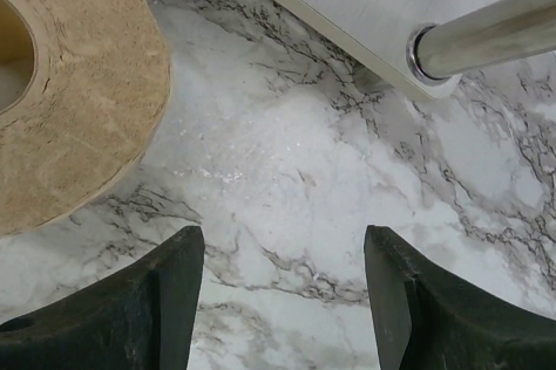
Operator: Of the gripper's right or left sides in the wrist camera view, which one lacks the tan roll?
Robot: Right.
Operator: If the image were mirrored left to right before planning, on which side, right or left, would the tan roll appear?
Robot: Right.
